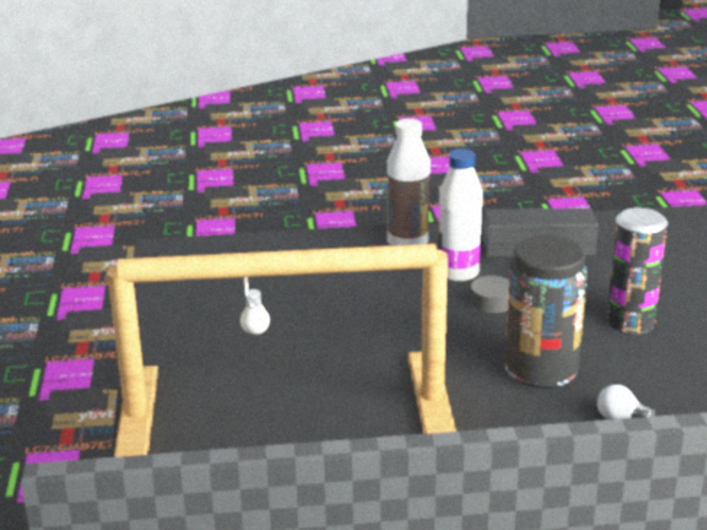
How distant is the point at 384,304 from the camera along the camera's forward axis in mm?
1385

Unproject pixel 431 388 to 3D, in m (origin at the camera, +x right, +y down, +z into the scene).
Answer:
(0.077, 0.123, 1.192)

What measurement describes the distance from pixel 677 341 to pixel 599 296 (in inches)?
4.65

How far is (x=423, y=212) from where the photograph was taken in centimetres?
148.4

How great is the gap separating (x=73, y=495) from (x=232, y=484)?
0.341ft

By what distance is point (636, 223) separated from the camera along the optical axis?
126.4cm

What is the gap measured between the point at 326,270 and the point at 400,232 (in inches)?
15.21

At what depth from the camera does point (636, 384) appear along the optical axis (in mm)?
1241

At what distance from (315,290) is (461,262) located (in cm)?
17.7

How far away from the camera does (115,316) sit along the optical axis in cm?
112.6

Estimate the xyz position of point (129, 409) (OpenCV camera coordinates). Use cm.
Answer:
(-22.0, 14.2, 117.7)

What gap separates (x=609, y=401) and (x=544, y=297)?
11.8 centimetres

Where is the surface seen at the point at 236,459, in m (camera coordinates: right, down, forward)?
(-0.077, 0.129, 0.792)

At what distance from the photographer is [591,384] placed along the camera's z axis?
1.24 m

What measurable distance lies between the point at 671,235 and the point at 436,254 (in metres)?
0.51

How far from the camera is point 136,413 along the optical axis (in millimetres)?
1179

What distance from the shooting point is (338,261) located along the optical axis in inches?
43.84

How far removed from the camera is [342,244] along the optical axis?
4.973 ft
